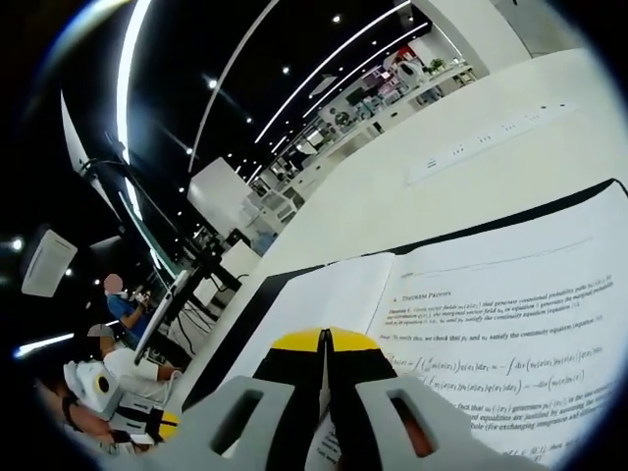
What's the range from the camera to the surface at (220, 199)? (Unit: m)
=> ~4.020 m.
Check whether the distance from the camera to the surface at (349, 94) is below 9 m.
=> Yes.
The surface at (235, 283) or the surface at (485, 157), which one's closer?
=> The surface at (485, 157).
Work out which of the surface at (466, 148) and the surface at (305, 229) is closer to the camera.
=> The surface at (466, 148).
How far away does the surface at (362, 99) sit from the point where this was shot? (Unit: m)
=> ~4.442 m.
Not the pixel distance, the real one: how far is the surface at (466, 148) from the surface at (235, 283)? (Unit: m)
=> ~0.613 m.
